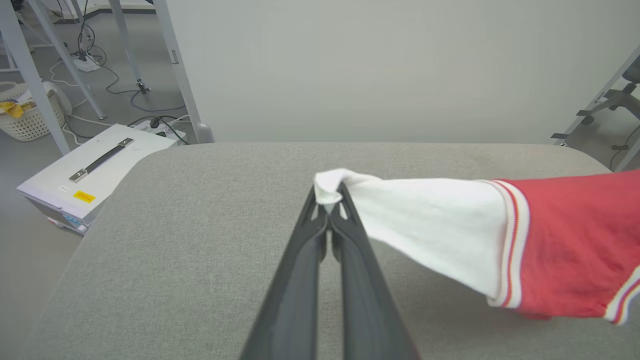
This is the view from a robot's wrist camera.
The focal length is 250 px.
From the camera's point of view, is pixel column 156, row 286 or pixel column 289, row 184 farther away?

pixel column 289, row 184

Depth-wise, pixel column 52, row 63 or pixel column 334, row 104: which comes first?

pixel column 334, row 104

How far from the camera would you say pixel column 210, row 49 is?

0.55 meters

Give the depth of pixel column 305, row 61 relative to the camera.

0.57 meters

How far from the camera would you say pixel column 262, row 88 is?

0.62 meters

